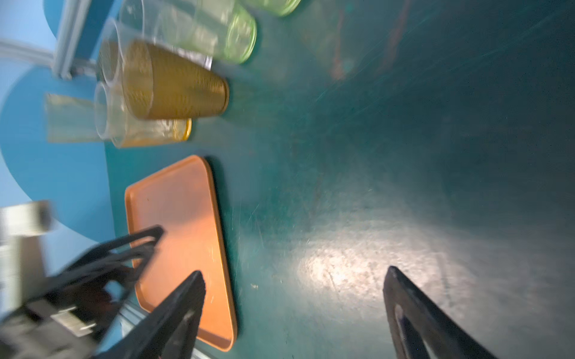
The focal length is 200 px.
To tow the tall amber tumbler further from the centre of the photo, which side of it should the rope be tied to, left or right?

left

To centre the tall amber tumbler by extending the frame, which side should I extend, right or left?

left

